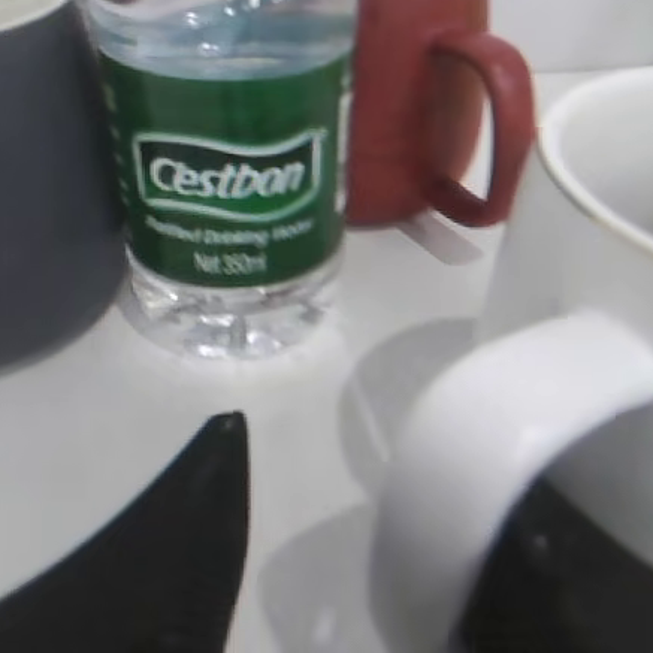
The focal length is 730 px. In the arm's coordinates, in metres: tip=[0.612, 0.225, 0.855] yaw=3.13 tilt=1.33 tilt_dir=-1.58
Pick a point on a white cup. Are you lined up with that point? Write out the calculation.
White cup: at (638, 365)
Where the gripper would land if lowered vertically: (336, 588)
Gap right in the picture ≈ 0.037 m
Gap up in the picture ≈ -0.009 m, after correcting for the viewing angle (in raw pixels, the point is above the landing spot)
Picture right, in the arm's axes = (cos(yaw), sin(yaw)) = (cos(3.13), sin(3.13)) = (-1.000, 0.012)
Picture up, in the arm's axes = (-sin(yaw), cos(yaw)) = (-0.012, -1.000)
Move = gap right × picture right + gap up × picture up = 0.037 × (-1.000, 0.012) + (-0.009) × (-0.012, -1.000) = (-0.037, 0.009) m
Target = tip + move = (0.612, 0.225) + (-0.037, 0.009) = (0.575, 0.234) m
Length of the move = √((-0.037)² + 0.009²) = 0.038 m
Lined up (within 0.02 m)? 0.038 ≥ 0.02, so no
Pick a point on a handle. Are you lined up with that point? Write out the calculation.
Handle: at (496, 62)
Where the gripper would land if lowered vertically: (336, 588)
Gap right in the picture ≈ 0.042 m
Gap up in the picture ≈ 0.117 m
Picture right, in the arm's axes = (cos(yaw), sin(yaw)) = (cos(3.13), sin(3.13)) = (-1.000, 0.012)
Picture up, in the arm's axes = (-sin(yaw), cos(yaw)) = (-0.012, -1.000)
Move = gap right × picture right + gap up × picture up = 0.042 × (-1.000, 0.012) + 0.117 × (-0.012, -1.000) = (-0.043, -0.116) m
Target = tip + move = (0.612, 0.225) + (-0.043, -0.116) = (0.569, 0.109) m
Length of the move = √((-0.043)² + (-0.116)²) = 0.124 m
Lined up (within 0.02 m)? 0.124 ≥ 0.02, so no
